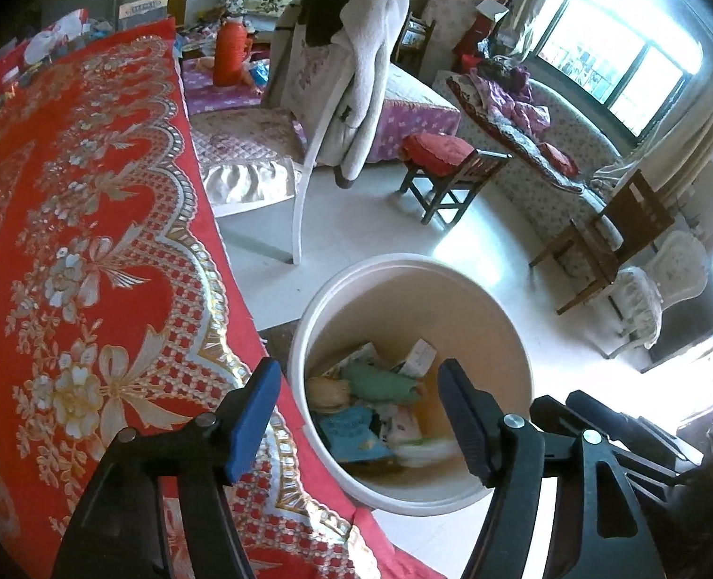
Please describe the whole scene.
A room with a shiny pale floor is seen from above, with a table under a red and gold floral cloth on the left and a light-coloured bin near the middle. Several chairs and a patterned sofa stand further back, by a bright window with curtains. Black gripper fingers reach in from the bottom of the view.
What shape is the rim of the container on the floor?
The rim is round.
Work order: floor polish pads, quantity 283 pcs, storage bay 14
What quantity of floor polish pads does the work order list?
283 pcs
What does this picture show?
It shows a black gripper over a room with a pale open bin holding a few discarded items, next to a table with a red patterned cloth.
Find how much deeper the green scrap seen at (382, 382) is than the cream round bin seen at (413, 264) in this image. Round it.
Roughly 10 cm
